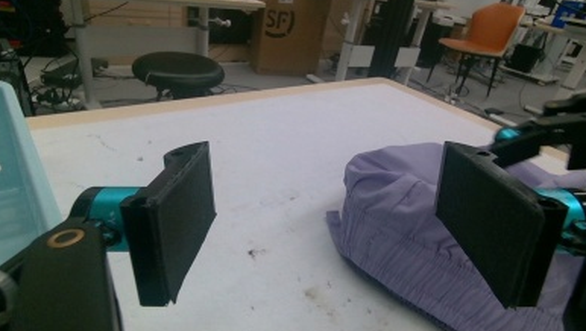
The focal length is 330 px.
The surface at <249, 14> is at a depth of 2.56 m.
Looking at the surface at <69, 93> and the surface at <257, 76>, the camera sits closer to the surface at <69, 93>.
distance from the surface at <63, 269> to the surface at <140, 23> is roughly 2.36 m
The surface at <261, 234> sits 0.26 m from the camera.
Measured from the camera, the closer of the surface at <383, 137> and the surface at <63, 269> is the surface at <63, 269>.
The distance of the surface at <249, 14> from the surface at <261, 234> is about 2.63 m.
